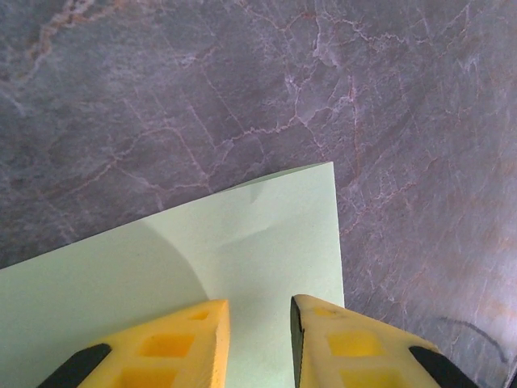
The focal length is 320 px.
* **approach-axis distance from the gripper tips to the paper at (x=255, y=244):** 13 millimeters.
